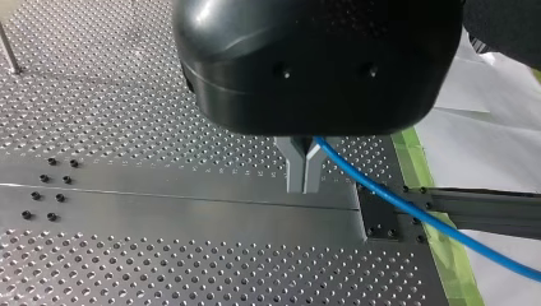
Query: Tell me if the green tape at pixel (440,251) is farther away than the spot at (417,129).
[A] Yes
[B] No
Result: [B]
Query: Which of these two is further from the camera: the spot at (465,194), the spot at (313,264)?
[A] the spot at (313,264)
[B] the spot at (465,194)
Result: [B]
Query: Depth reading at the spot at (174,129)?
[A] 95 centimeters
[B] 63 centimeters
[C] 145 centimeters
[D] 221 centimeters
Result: [B]
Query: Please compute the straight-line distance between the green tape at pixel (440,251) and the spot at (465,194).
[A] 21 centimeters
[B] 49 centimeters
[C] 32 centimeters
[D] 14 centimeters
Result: [D]
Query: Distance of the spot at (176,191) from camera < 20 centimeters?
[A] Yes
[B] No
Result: [B]
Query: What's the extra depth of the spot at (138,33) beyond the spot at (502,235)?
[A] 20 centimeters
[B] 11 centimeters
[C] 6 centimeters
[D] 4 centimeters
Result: [A]
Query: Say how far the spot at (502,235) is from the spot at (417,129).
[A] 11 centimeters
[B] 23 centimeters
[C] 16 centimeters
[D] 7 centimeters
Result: [B]
